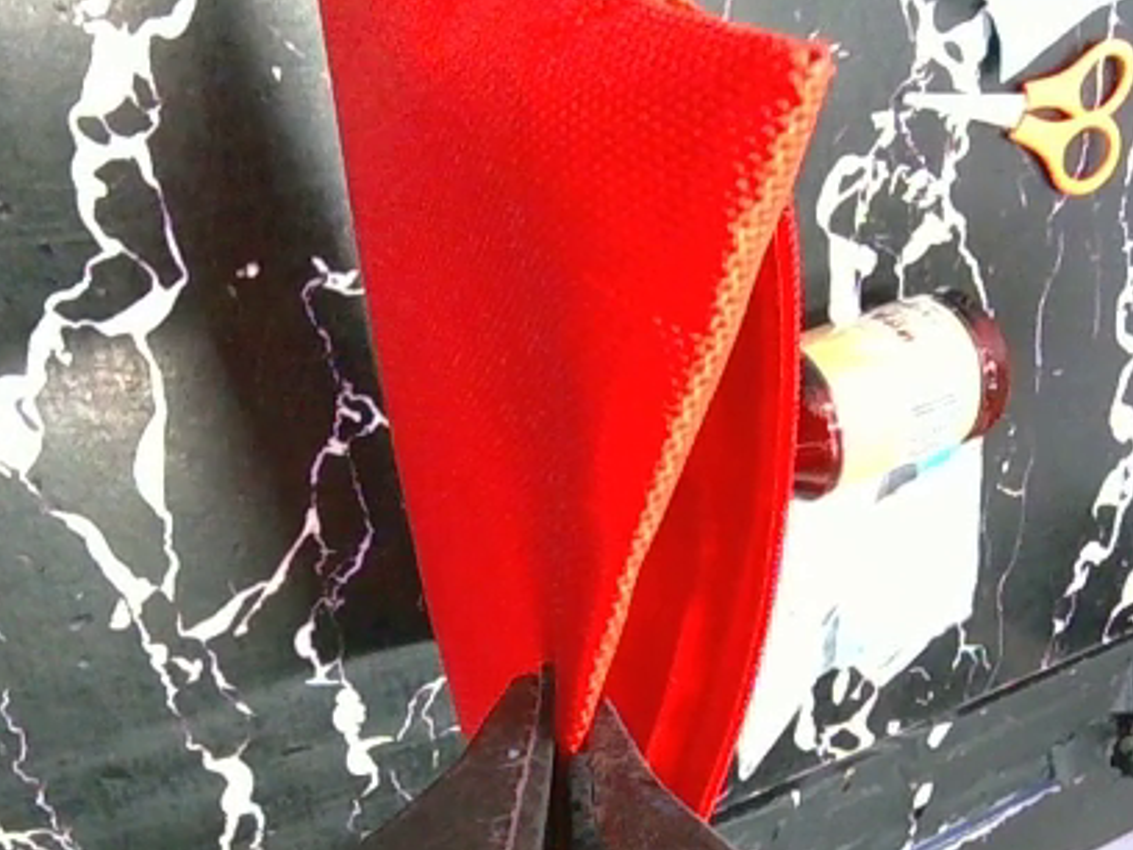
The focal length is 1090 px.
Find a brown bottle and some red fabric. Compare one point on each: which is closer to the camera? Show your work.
Brown bottle: pixel (906, 381), depth: about 28.1 cm
Red fabric: pixel (573, 145), depth: about 10.1 cm
Comparison: 10.1 < 28.1
Closer to the camera: red fabric
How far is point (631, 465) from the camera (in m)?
0.103
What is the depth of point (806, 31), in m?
0.271
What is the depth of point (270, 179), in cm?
22.3
